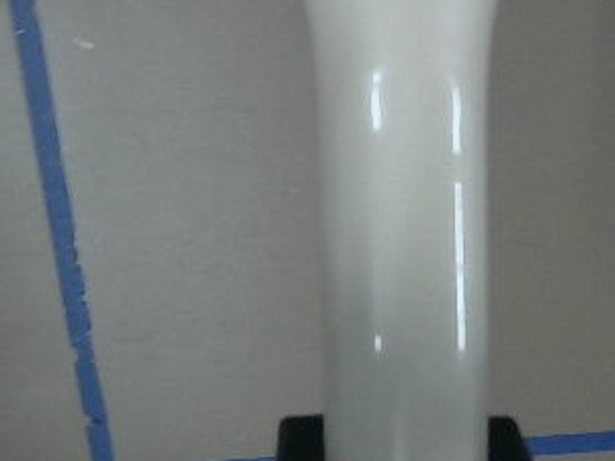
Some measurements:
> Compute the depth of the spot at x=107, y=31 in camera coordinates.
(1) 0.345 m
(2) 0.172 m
(1)
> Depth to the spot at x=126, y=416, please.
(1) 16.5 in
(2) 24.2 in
(1)
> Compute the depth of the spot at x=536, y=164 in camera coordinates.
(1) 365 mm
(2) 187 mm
(1)
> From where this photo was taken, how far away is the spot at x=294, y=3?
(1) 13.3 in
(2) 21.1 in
(1)
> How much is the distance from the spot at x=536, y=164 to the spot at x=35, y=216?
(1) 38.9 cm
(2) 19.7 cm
(2)
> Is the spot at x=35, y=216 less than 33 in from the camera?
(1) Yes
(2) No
(1)
